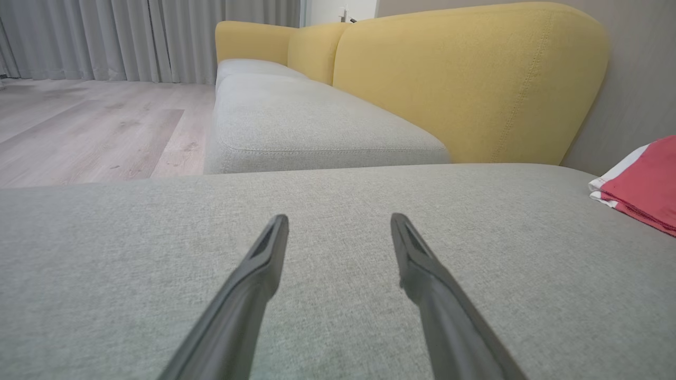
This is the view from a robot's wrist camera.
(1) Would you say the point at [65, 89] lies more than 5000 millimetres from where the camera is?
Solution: No.
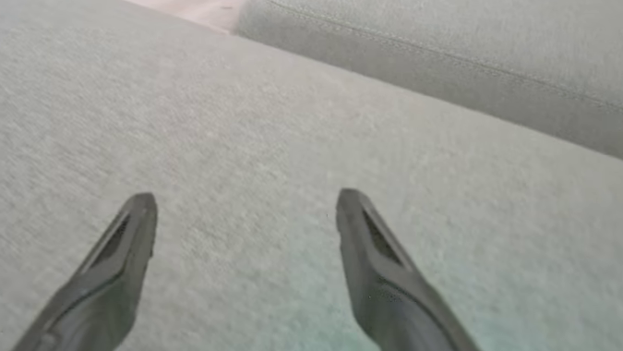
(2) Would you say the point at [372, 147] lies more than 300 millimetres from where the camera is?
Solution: No.
